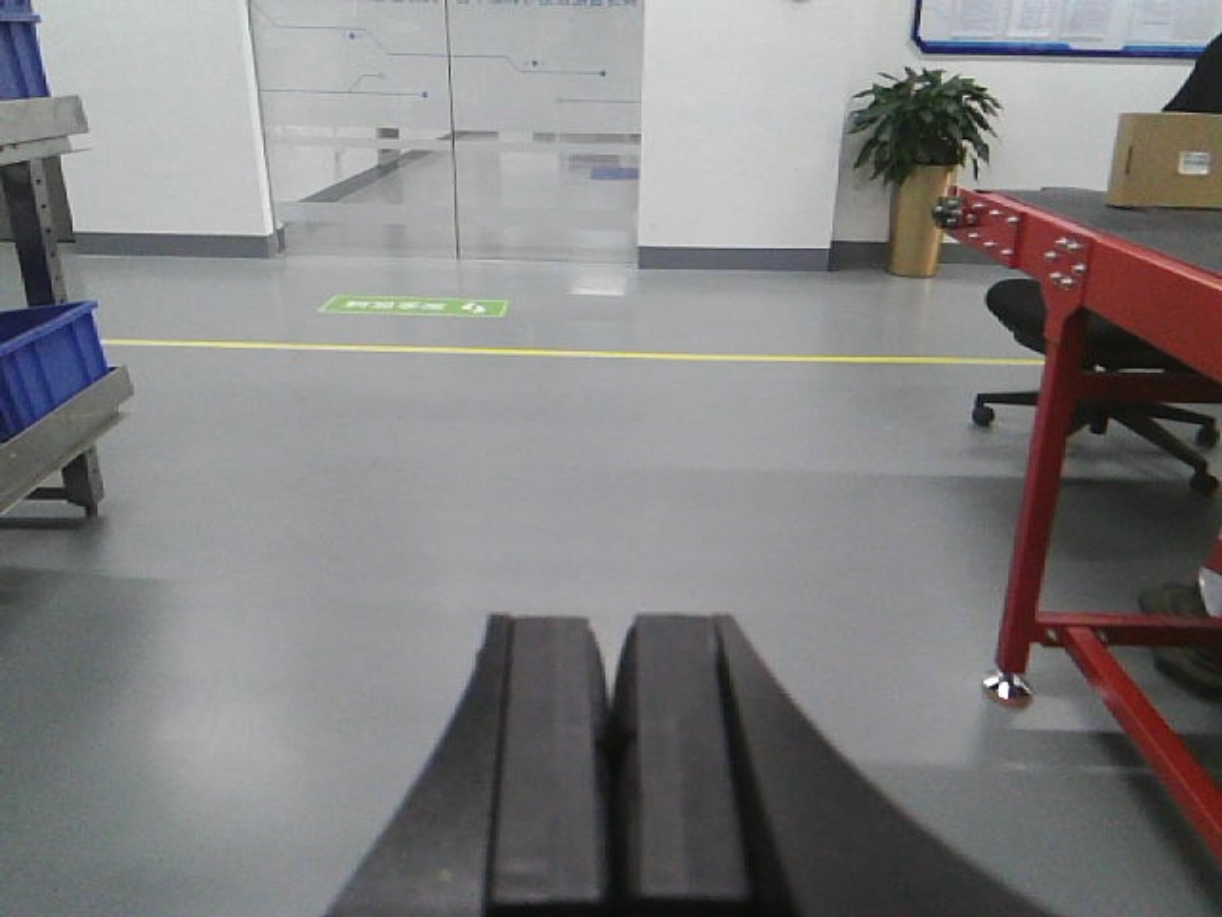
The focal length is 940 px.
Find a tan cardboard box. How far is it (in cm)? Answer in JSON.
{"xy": [1165, 157], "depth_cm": 158.6}
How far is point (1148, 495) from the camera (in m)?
2.34
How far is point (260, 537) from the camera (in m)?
2.07
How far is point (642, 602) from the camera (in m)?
1.83
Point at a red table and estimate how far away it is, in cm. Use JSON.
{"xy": [1070, 251], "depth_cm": 141.1}
